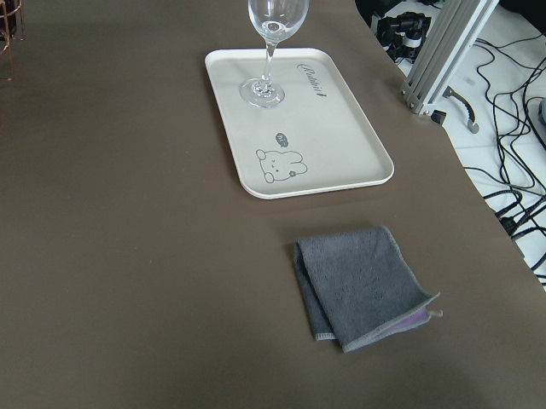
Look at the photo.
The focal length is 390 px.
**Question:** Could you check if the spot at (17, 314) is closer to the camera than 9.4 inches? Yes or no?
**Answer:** no

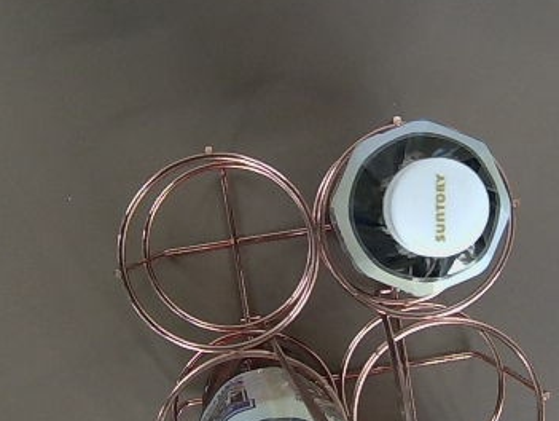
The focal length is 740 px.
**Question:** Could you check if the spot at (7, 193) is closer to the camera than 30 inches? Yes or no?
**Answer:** yes

